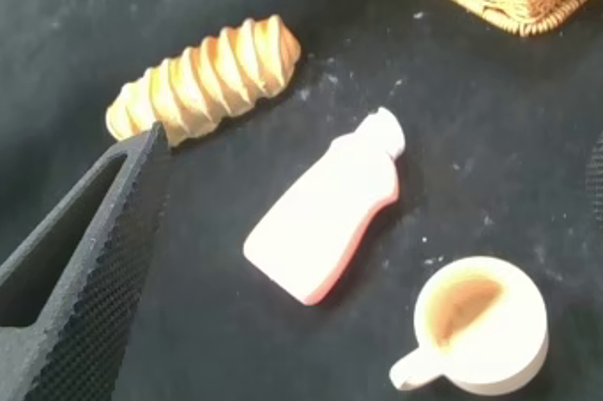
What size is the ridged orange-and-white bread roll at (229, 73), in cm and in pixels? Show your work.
True size ≈ 14.7 cm
Endpoints: (111, 135), (296, 39)
Apparent size = √((296 - 111)² + (135 - 39)²) = 208 px
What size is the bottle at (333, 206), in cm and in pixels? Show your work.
True size ≈ 11.2 cm
Endpoints: (275, 279), (398, 125)
Apparent size = √((398 - 275)² + (279 - 125)²) = 197 px
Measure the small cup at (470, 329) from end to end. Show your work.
True size ≈ 5.8 cm
Endpoints: (466, 390), (475, 256)
Apparent size = √((475 - 466)² + (390 - 256)²) = 134 px
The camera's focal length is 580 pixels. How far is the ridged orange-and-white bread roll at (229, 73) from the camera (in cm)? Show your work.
Distance from the camera = focal length · true size / apparent size = 580 · 14.7 / 208 = 41.0 cm
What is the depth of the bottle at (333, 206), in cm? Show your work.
Distance from the camera = focal length · true size / apparent size = 580 · 11.2 / 197 = 33.0 cm
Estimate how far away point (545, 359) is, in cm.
26.3
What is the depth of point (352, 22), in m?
0.41
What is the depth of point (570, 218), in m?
0.29
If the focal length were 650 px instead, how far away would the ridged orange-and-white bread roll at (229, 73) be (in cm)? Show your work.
Distance from the camera = focal length · true size / apparent size = 650 · 14.7 / 208 = 45.9 cm
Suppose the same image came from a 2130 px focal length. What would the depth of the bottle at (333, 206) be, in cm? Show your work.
Distance from the camera = focal length · true size / apparent size = 2130 · 11.2 / 197 = 121.1 cm
